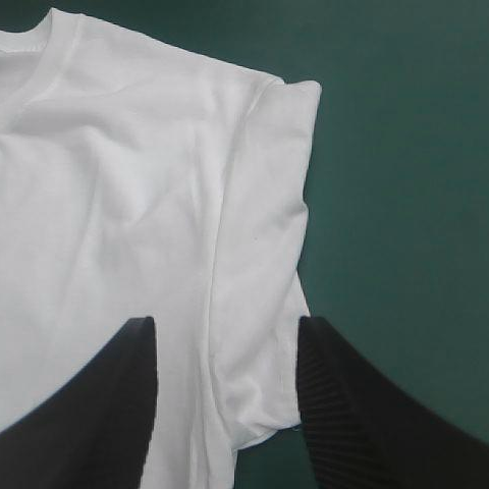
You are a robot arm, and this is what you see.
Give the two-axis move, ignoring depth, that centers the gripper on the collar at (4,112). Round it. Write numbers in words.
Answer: left: sixteen centimetres, up: two centimetres
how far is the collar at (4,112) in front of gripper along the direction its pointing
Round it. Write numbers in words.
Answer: twenty-eight centimetres
